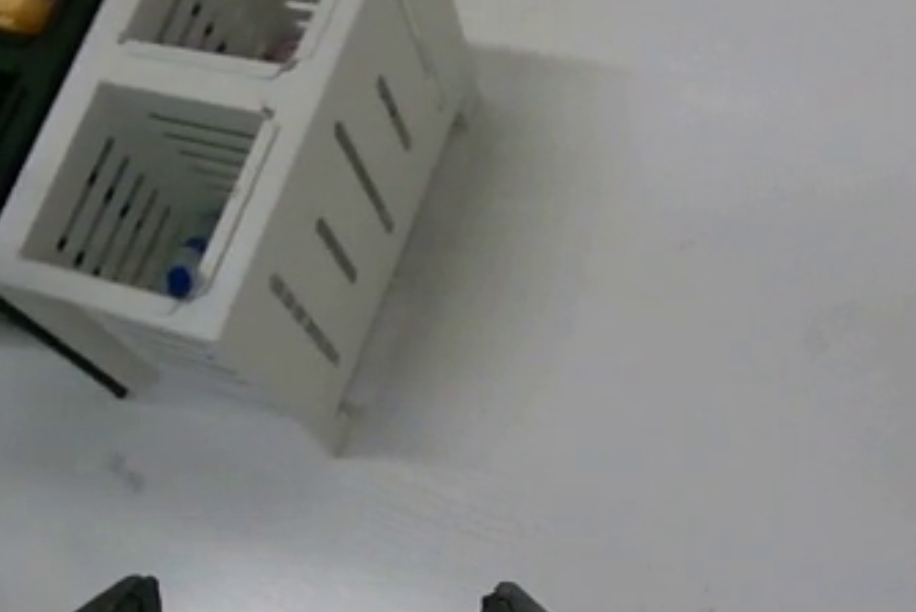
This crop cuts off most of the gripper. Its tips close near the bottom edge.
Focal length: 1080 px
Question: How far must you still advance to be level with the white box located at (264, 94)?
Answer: roughly 259 mm

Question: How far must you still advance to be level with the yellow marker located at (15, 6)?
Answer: roughly 319 mm

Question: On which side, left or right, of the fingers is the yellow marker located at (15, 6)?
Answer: left

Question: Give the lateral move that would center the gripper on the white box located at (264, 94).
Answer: left 29 mm

